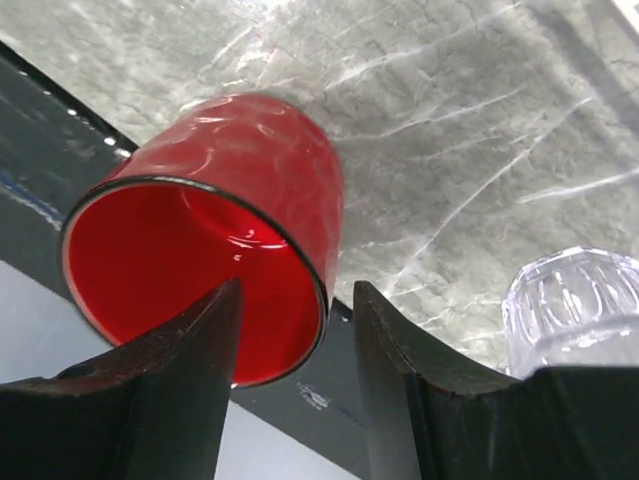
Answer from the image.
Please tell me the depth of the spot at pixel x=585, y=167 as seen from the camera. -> About 18.8 centimetres.
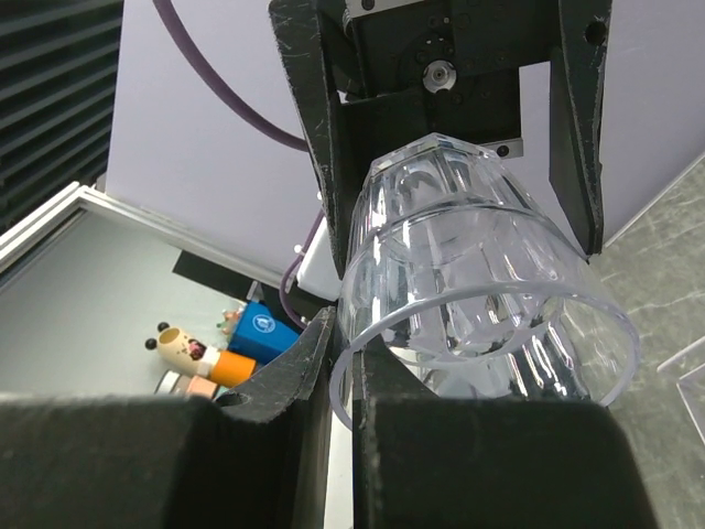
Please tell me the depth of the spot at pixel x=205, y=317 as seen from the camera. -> About 306.5 centimetres.
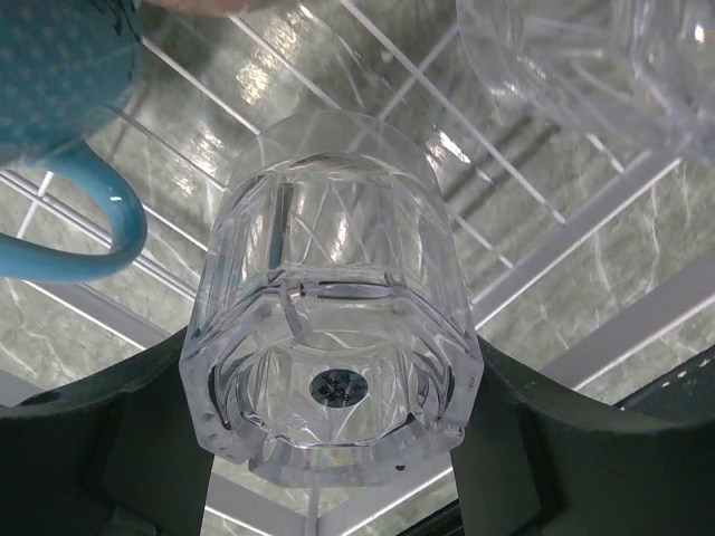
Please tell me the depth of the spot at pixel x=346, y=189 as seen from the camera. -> About 10.6 centimetres.
